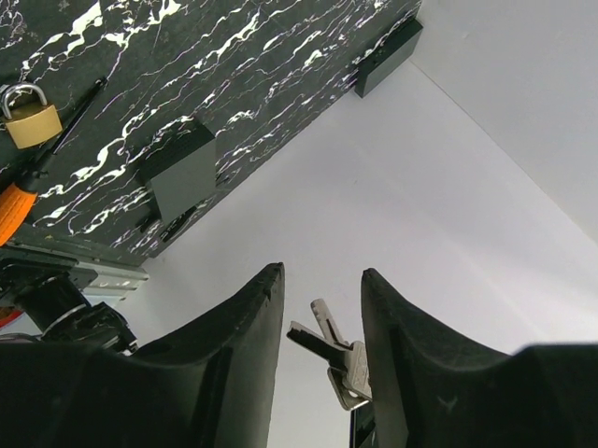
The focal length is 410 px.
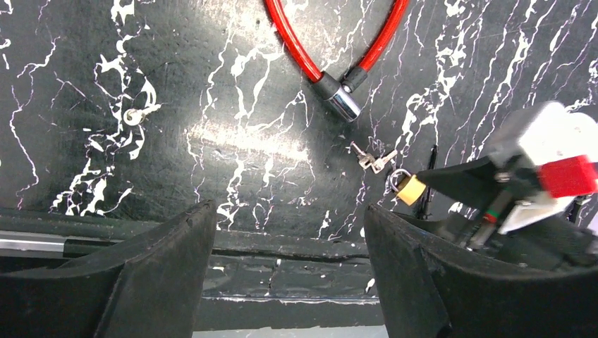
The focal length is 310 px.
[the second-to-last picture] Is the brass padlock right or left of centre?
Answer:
Left
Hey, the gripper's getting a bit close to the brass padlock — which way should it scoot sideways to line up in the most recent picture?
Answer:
Right
